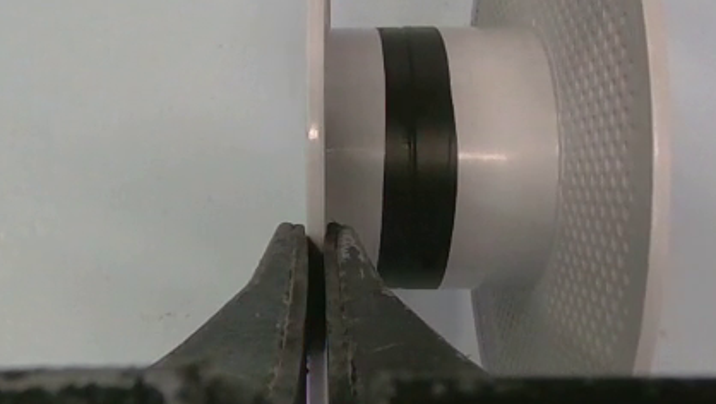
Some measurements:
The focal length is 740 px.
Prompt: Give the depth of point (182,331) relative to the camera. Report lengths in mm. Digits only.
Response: 290

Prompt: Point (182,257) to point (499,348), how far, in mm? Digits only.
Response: 141

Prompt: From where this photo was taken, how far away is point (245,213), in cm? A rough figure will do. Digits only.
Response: 31

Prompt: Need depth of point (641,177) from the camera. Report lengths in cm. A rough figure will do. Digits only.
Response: 14

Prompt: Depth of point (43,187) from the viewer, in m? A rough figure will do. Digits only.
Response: 0.28

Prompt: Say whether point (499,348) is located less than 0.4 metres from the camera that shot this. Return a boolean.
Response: true

